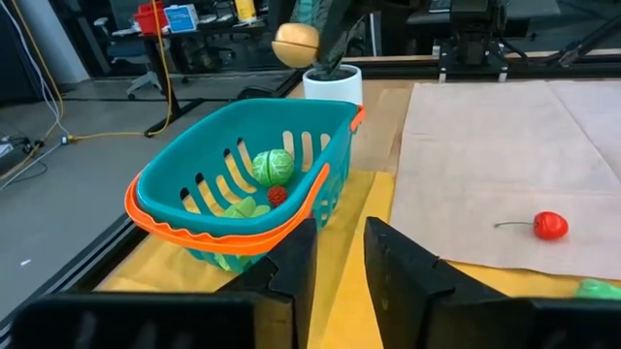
**From the camera's view, which way should the gripper move to get away from the green cabbage-like toy: left or right?**
right

**If the camera image were accidentally flipped horizontally twice, which side of the gripper would the green cabbage-like toy be on, right or left?**
left

